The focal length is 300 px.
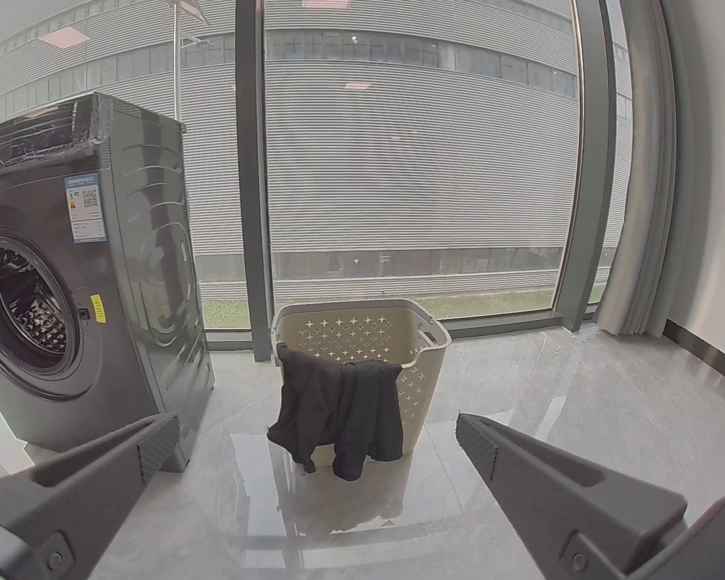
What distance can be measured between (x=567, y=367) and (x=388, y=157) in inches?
43.83

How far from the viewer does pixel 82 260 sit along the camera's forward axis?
1.171ft

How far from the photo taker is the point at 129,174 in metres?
0.396

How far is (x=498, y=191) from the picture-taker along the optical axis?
46.79 inches

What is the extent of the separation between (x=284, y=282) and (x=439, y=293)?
26.51 inches

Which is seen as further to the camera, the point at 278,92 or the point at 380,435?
the point at 278,92

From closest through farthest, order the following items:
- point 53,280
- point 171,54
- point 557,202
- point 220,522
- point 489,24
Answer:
point 53,280, point 220,522, point 171,54, point 489,24, point 557,202

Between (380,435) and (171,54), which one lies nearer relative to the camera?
(380,435)

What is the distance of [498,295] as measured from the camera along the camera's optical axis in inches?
55.24

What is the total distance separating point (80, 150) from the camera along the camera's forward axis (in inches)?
11.35

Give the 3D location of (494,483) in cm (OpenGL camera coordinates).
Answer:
(4.4, -6.2, -8.5)

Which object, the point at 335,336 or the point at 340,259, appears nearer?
the point at 335,336

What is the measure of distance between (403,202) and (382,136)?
0.262 meters

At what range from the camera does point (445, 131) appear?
3.401 ft

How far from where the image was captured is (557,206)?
1.294 metres

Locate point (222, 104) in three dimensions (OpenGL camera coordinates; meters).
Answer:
(-0.463, 0.642, -0.825)

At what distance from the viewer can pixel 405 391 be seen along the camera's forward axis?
0.641m

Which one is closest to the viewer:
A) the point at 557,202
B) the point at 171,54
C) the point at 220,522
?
the point at 220,522

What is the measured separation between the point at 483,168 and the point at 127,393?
1372mm

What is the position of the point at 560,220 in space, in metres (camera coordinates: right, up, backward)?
(0.986, 0.319, -1.330)

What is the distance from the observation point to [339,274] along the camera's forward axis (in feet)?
3.887

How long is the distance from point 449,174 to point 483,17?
0.675 metres

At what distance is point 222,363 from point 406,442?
73.8cm
